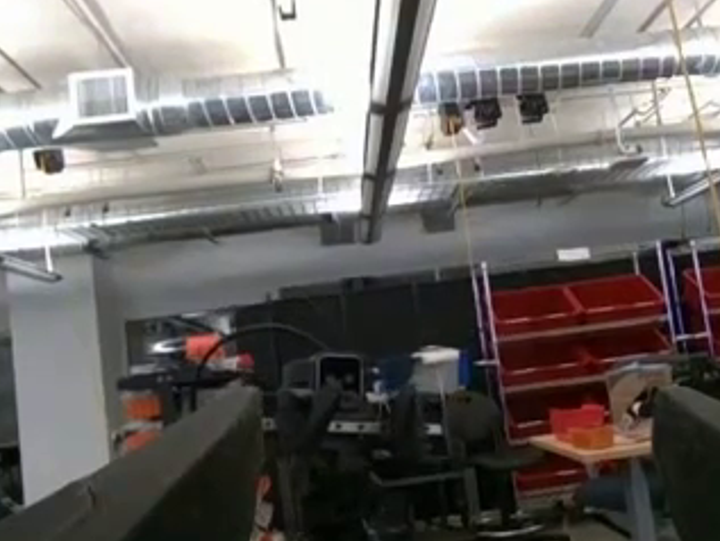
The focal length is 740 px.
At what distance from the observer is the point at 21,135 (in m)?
3.984

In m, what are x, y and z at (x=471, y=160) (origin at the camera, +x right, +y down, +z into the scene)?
(0.741, -0.726, 4.874)

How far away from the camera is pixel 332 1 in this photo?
3.671m

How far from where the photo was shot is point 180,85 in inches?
157.32

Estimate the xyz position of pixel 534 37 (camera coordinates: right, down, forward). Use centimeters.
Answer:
(99.3, -131.5, 415.8)

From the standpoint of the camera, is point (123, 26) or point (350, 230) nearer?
point (123, 26)

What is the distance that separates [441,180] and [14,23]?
2632 mm

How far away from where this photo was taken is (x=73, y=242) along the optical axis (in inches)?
197.39

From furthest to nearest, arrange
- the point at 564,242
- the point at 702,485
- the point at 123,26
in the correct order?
the point at 564,242, the point at 123,26, the point at 702,485

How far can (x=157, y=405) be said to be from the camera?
102.92 inches

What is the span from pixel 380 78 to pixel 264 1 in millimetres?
999

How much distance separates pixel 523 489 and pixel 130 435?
2184mm

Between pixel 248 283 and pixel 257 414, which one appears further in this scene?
pixel 248 283

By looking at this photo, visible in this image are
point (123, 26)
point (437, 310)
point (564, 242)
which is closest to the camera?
point (123, 26)

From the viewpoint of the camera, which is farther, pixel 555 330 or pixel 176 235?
pixel 176 235

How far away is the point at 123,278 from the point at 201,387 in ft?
8.765

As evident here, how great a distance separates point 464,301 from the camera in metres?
4.385

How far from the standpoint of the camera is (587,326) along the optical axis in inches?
163.60

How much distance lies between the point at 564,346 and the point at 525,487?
2.712ft

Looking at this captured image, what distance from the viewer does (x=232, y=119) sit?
161.32 inches

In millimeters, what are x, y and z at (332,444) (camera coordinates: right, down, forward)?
(-22, 146, 617)

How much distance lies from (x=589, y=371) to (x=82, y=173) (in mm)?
3357

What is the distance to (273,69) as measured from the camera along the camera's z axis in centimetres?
419.2
